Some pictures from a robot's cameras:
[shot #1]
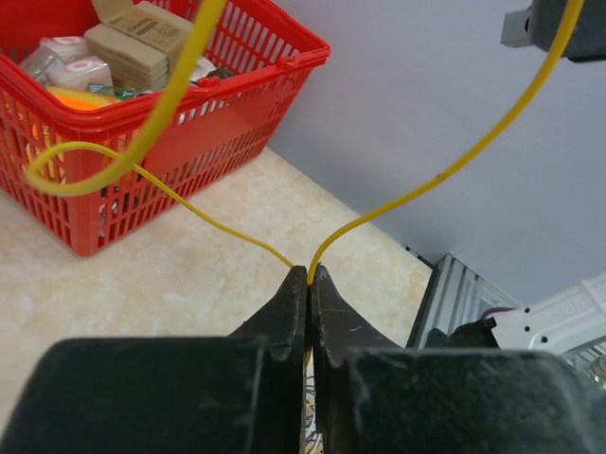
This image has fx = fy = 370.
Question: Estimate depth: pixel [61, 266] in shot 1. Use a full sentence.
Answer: The distance from the camera to pixel [61, 266] in shot 1 is 432 millimetres.

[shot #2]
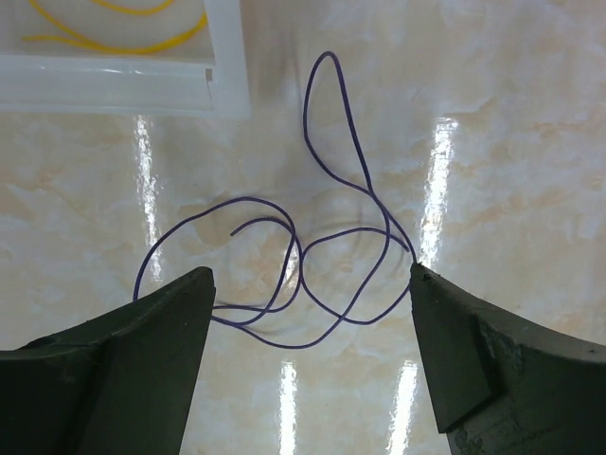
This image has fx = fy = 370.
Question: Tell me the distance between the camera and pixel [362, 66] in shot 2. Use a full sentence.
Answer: Seen from the camera, pixel [362, 66] in shot 2 lies at a depth of 183 millimetres.

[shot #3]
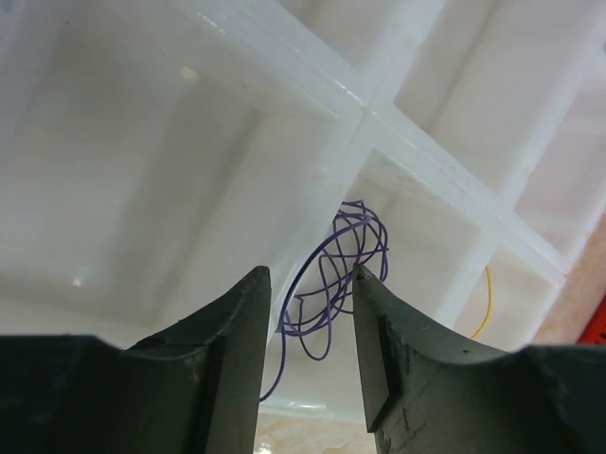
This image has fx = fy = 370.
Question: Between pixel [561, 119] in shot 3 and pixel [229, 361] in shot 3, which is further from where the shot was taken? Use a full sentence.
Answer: Checking pixel [229, 361] in shot 3 against pixel [561, 119] in shot 3, the farther from the camera turns out to be pixel [561, 119] in shot 3.

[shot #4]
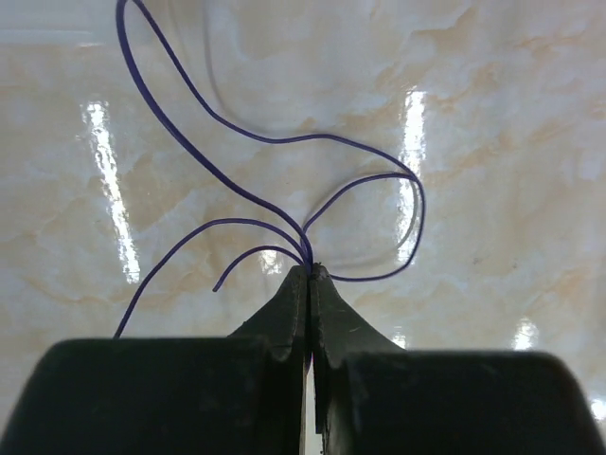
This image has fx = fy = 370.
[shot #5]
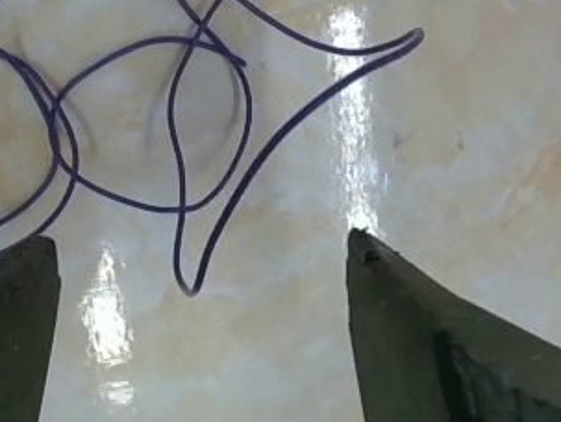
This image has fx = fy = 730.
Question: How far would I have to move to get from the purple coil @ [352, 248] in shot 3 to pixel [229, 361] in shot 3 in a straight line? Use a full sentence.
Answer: The purple coil @ [352, 248] in shot 3 and pixel [229, 361] in shot 3 sit about 198 millimetres from each other.

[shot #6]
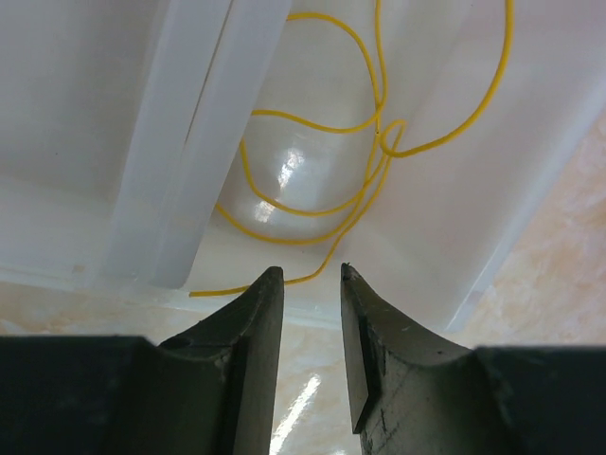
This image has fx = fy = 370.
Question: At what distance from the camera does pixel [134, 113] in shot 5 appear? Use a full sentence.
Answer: The distance from the camera to pixel [134, 113] in shot 5 is 225 millimetres.

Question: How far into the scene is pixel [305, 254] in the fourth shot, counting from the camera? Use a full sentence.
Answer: The depth of pixel [305, 254] in the fourth shot is 180 millimetres.

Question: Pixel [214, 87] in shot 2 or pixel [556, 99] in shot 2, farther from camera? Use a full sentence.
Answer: Between pixel [214, 87] in shot 2 and pixel [556, 99] in shot 2, the greater distance from the camera belongs to pixel [556, 99] in shot 2.

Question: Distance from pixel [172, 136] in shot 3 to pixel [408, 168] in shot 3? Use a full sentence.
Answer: The estimated distance from pixel [172, 136] in shot 3 to pixel [408, 168] in shot 3 is 121 millimetres.

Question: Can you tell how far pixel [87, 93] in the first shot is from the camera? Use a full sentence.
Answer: The range from the camera to pixel [87, 93] in the first shot is 433 millimetres.

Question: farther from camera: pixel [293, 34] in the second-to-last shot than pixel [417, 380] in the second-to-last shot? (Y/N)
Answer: Y

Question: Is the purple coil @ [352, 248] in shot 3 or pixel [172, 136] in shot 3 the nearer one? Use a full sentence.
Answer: Comparing the purple coil @ [352, 248] in shot 3 and pixel [172, 136] in shot 3, the smaller distance from the camera belongs to pixel [172, 136] in shot 3.

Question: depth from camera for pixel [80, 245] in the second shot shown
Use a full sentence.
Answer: Pixel [80, 245] in the second shot shown lies at roughly 208 millimetres from the camera.

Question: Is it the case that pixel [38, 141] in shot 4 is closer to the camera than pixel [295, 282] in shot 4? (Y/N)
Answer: N

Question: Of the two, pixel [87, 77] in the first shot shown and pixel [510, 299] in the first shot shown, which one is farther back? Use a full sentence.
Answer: Of pixel [87, 77] in the first shot shown and pixel [510, 299] in the first shot shown, the one sitting further away is pixel [510, 299] in the first shot shown.

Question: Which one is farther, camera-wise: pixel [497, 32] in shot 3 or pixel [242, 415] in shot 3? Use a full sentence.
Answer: Ranking pixel [497, 32] in shot 3 and pixel [242, 415] in shot 3 by depth, the farther comes out as pixel [497, 32] in shot 3.

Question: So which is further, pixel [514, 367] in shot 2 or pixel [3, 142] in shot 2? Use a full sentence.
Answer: Looking at pixel [514, 367] in shot 2 and pixel [3, 142] in shot 2, the one further back is pixel [3, 142] in shot 2.

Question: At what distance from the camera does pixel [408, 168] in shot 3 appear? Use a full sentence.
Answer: The distance from the camera to pixel [408, 168] in shot 3 is 177 millimetres.

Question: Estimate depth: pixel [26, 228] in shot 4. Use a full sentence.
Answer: In camera coordinates, pixel [26, 228] in shot 4 has a depth of 162 millimetres.

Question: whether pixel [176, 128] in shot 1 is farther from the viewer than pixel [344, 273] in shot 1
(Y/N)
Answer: N

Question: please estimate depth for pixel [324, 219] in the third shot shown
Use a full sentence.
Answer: The camera sees pixel [324, 219] in the third shot shown at a depth of 161 millimetres.

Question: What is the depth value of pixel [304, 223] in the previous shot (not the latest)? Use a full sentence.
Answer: By my estimate, pixel [304, 223] in the previous shot (not the latest) is 250 millimetres from the camera.

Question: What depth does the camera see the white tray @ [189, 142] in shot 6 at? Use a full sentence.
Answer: From where the picture was taken, the white tray @ [189, 142] in shot 6 is about 82 millimetres away.

